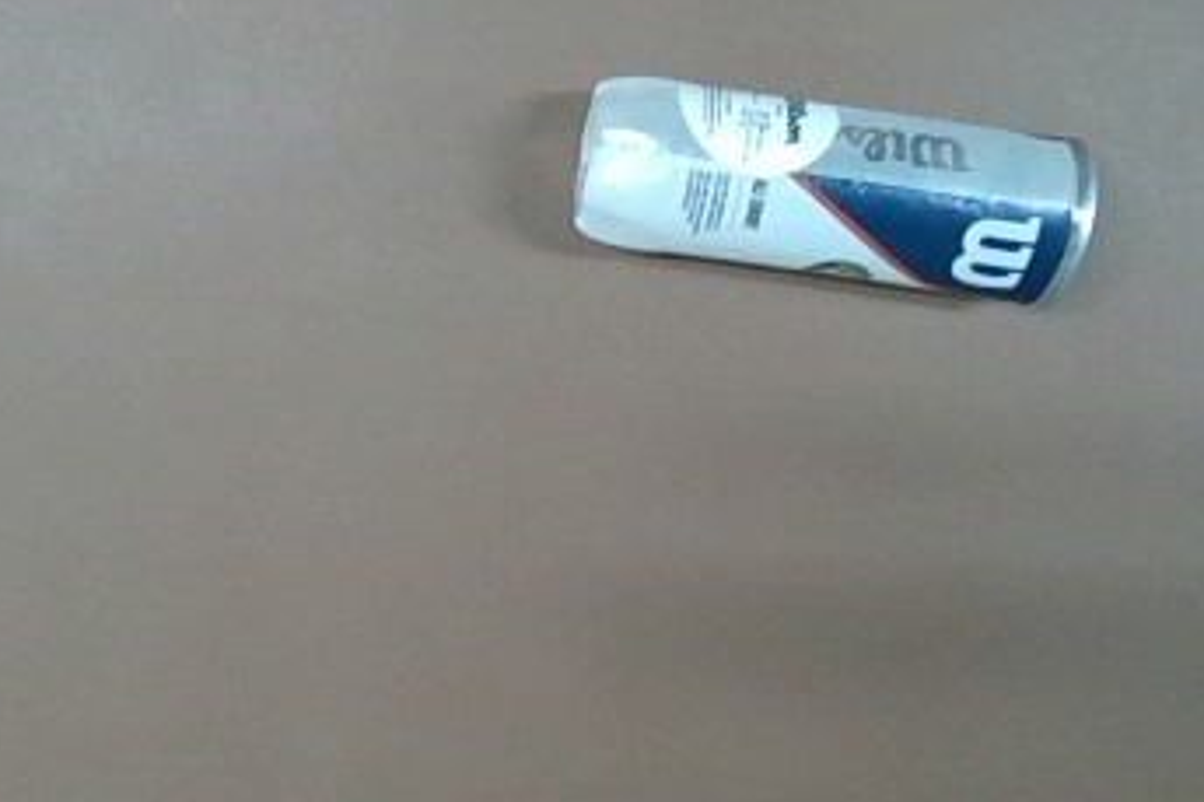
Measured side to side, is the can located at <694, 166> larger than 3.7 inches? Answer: No
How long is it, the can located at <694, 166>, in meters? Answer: 0.215 meters
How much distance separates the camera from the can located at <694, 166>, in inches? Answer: 22.5 inches
